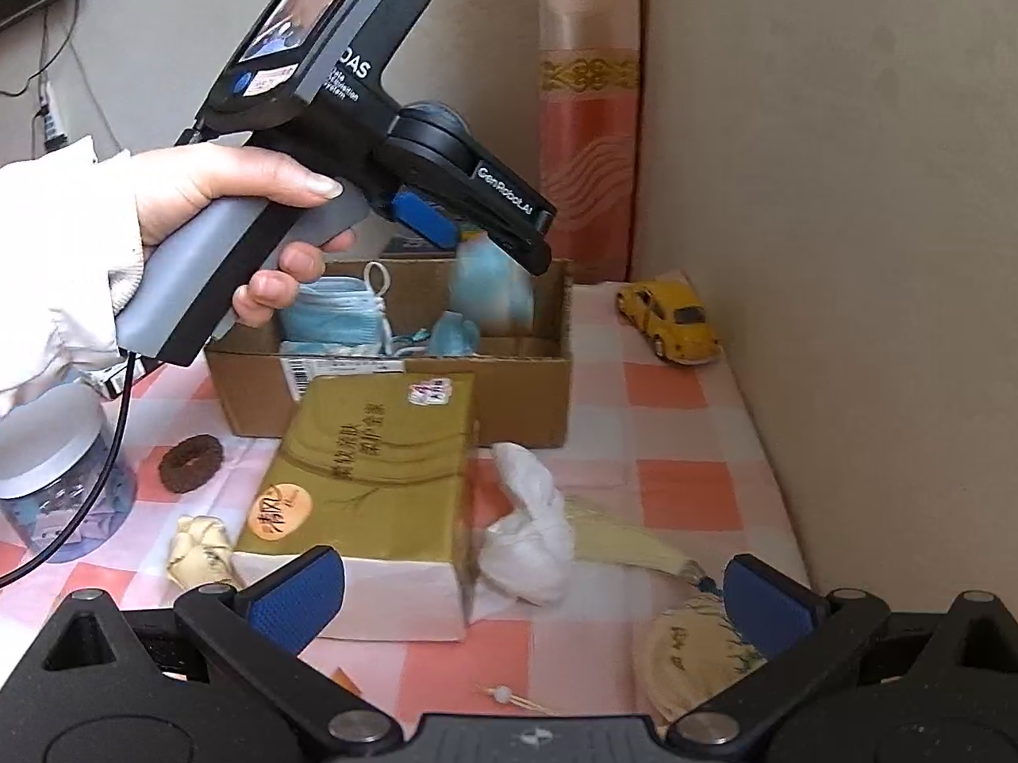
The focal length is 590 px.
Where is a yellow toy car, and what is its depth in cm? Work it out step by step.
Pixel: (672, 320)
Edges: (644, 337), (702, 303)
Apparent size = √((702 - 644)² + (337 - 303)²) = 67 px
True size ≈ 5.3 cm
Depth = focal length × true size / apparent size = 590 × 5.3 / 67 = 46.7 cm
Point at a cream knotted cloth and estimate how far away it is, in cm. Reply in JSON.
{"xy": [200, 550], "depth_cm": 25.0}
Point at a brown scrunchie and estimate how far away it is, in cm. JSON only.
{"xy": [192, 462], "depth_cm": 32.4}
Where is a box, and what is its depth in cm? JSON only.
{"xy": [398, 391], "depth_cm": 30.0}
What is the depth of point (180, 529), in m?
0.262
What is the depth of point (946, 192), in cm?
17.0
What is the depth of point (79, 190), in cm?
16.0
